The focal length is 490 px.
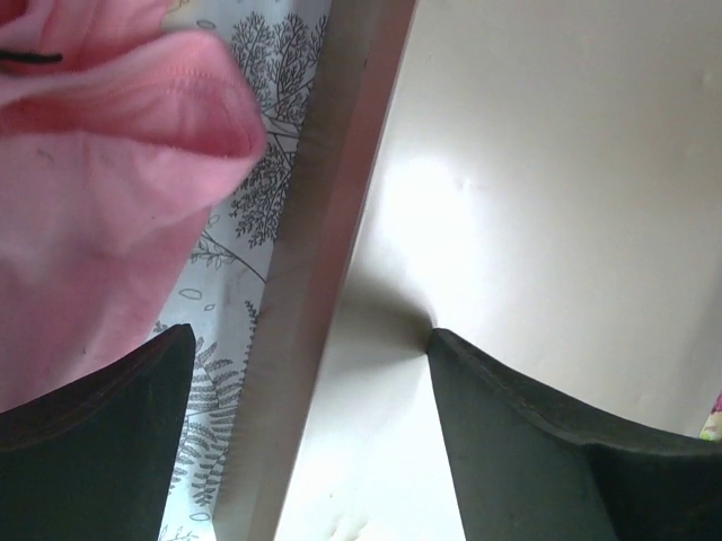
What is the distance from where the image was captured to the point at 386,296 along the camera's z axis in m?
0.14

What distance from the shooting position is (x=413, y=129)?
13.1 centimetres

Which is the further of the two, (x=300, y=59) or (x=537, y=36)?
(x=300, y=59)

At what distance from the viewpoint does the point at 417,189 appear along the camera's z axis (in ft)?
0.45

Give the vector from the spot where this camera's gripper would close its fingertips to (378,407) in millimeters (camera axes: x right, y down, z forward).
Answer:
(20, 22, 4)

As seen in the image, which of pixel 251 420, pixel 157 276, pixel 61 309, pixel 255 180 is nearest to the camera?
pixel 61 309

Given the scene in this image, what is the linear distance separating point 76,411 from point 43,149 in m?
0.06

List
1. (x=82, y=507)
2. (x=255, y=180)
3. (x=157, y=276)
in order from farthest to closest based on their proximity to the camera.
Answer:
(x=255, y=180)
(x=157, y=276)
(x=82, y=507)

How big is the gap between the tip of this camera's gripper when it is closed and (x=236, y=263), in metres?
0.06

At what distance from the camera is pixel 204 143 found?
0.474 ft

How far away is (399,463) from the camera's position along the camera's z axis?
16.3 cm

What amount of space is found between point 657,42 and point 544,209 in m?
0.06

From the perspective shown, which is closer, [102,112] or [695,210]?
[102,112]

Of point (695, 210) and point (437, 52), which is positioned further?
point (695, 210)

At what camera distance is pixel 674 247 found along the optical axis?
189 millimetres

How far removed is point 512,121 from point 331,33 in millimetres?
72

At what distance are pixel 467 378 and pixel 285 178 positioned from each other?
4.22 inches

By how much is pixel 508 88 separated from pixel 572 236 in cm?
5.5

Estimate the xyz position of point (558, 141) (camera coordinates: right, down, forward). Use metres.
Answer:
(0.060, -0.039, 0.153)

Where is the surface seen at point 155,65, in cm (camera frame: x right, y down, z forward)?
(-6.0, -5.9, 13.5)

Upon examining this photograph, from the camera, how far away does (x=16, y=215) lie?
10.1 cm

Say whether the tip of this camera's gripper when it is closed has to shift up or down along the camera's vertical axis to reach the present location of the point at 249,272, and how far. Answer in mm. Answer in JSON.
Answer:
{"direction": "up", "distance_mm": 20}

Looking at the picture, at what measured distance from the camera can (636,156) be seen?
0.552ft

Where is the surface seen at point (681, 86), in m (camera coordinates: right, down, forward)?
(0.105, -0.061, 0.168)

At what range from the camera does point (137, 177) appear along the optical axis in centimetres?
13.1

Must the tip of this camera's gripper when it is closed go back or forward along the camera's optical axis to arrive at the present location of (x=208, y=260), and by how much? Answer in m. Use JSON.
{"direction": "forward", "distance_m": 0.032}

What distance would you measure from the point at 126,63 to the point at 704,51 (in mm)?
181
